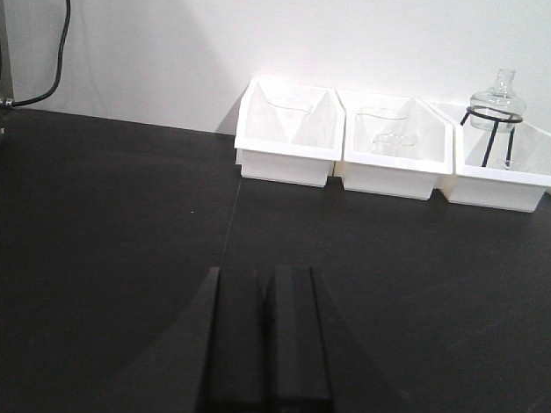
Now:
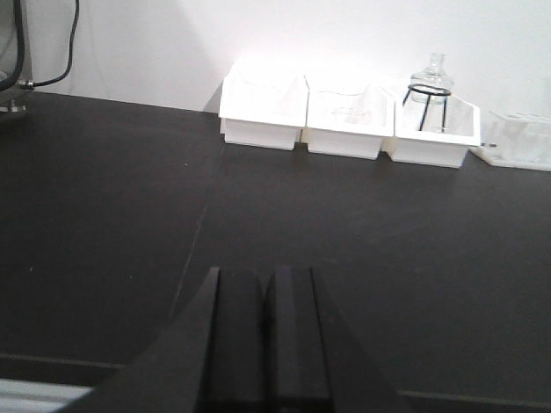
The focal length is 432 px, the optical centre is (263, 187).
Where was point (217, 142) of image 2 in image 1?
[232, 177]
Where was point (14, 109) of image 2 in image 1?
out of view
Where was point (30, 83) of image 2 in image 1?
[8, 103]
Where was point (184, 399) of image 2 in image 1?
on the gripper
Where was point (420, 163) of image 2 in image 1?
[483, 206]
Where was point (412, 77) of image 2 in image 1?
[473, 98]
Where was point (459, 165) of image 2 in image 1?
[532, 209]
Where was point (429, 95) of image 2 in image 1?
[494, 121]
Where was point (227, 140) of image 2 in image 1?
[244, 173]
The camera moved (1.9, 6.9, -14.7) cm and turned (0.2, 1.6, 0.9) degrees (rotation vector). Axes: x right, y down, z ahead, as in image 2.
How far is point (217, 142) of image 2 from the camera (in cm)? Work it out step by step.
In image 1: (232, 177)
Lens distortion: small
Corrected for the turn = (232, 177) rotated by (-0.2, -1.6, -0.9) degrees = (220, 179)
Shift in y = 179 - 142 = 37 px
Pixels from centre = 179 - 187 = -8 px
Depth = (focal length * move down - pixels from centre * move ahead) / shift = (432 * 6.9 - (-8) * (-14.7)) / 37 = (2980.8 - 117.6) / 37 = 2863.2 / 37 = 77.4 cm
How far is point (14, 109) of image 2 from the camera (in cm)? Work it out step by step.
In image 1: out of view, so can't triangulate
Depth: about 81.3 cm
